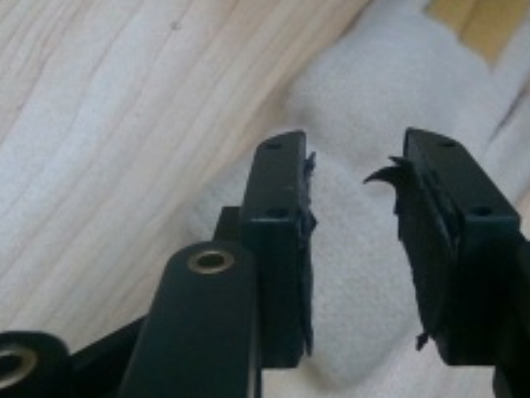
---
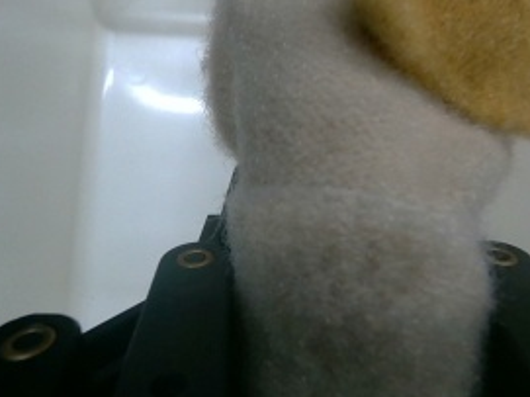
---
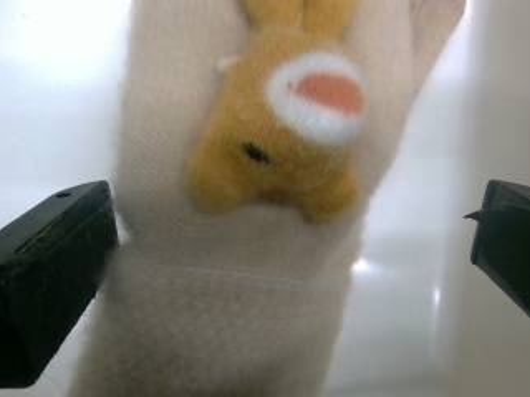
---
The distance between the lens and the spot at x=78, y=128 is 12.4 cm.
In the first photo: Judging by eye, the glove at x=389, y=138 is 17.6 cm from the camera.
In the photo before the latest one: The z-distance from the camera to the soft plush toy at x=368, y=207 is 6.3 cm.
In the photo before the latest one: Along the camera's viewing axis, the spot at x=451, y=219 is 6.5 cm out.
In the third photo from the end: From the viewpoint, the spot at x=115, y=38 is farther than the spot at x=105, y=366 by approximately 12.9 cm.
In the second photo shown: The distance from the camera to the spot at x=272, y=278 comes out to 6.7 cm.
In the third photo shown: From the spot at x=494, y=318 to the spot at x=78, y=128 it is 18.9 cm.
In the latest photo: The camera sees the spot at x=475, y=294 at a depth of 15.8 cm.
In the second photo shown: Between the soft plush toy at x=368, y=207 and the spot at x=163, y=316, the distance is 3.6 cm.
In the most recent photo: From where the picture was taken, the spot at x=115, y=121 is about 12.6 cm away.
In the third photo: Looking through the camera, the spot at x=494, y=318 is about 16.1 cm away.
